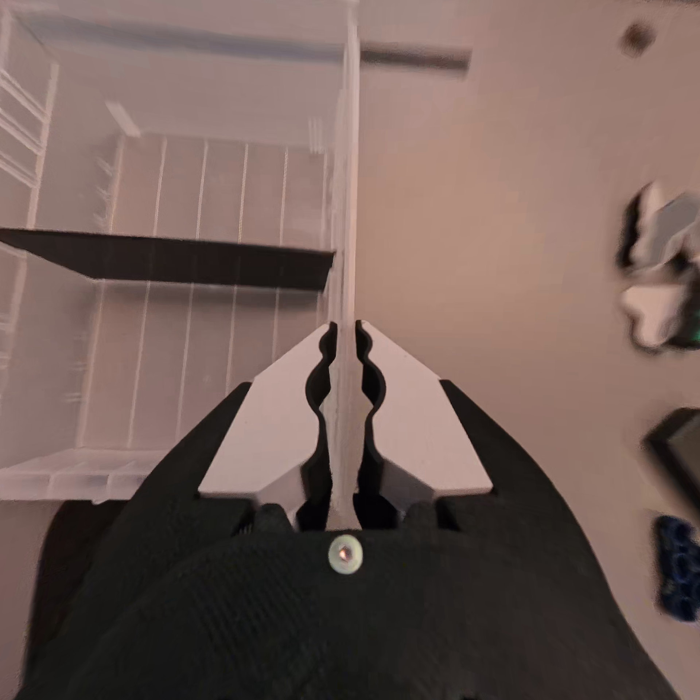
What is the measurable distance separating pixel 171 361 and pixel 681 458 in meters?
0.458

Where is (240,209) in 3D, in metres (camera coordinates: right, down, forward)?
(-0.094, -0.121, 0.253)

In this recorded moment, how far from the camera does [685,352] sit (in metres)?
0.299

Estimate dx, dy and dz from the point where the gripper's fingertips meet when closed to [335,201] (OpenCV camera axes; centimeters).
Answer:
(-1.0, -10.3, 7.3)

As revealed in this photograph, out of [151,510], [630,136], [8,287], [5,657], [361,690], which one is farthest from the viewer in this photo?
[630,136]

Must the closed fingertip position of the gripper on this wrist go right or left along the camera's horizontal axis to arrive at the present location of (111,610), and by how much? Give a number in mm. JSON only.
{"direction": "left", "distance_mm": 36}

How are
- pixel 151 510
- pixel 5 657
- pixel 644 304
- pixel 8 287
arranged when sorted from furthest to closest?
pixel 644 304 → pixel 5 657 → pixel 8 287 → pixel 151 510

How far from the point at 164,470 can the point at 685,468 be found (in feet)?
1.359

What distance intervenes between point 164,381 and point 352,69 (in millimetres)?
244

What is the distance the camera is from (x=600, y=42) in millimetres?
336

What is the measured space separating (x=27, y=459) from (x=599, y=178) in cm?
53.7

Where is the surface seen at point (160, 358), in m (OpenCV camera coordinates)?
(-0.151, 0.007, 0.234)

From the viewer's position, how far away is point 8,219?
17.2 centimetres

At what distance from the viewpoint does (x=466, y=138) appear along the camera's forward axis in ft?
0.913

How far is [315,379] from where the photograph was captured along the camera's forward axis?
0.332 ft

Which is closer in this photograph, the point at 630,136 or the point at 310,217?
the point at 310,217

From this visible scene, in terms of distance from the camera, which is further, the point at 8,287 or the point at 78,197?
the point at 78,197

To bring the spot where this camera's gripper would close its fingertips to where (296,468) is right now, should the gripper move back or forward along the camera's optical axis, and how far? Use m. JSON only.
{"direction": "back", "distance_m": 0.085}

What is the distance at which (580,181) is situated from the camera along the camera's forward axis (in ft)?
0.943

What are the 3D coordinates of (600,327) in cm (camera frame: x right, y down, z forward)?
(24.6, -2.2, 28.8)

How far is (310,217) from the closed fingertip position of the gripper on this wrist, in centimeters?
15.0

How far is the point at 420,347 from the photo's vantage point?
0.832 feet

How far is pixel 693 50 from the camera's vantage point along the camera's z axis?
345mm

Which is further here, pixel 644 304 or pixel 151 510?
pixel 644 304

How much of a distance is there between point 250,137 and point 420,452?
29.9 centimetres

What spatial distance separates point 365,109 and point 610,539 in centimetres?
45.7

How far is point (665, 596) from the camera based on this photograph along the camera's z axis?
0.268m
